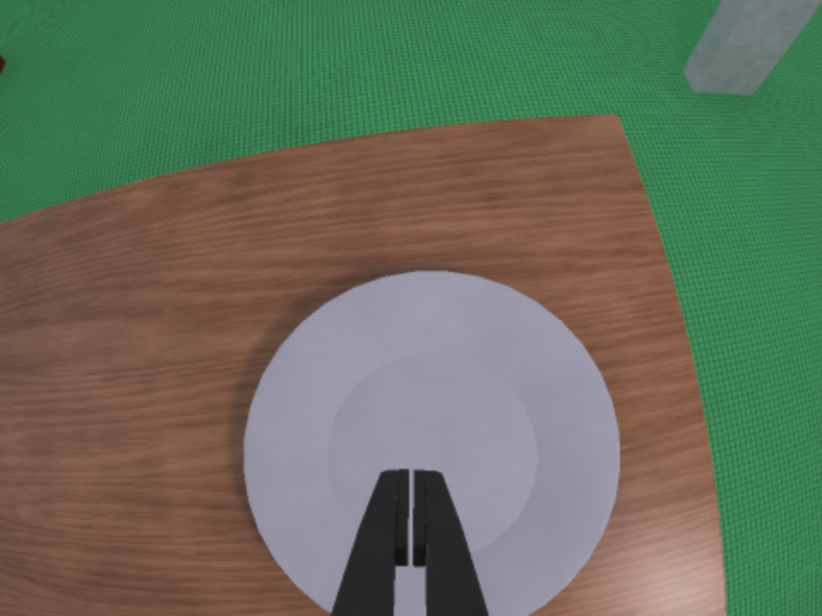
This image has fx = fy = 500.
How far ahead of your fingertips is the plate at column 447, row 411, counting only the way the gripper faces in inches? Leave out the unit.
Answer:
6.5
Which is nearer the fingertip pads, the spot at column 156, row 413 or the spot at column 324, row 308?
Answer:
spot at column 324, row 308
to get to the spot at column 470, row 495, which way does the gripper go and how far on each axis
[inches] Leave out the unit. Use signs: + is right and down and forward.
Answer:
(1.3, 5.2, 5.3)
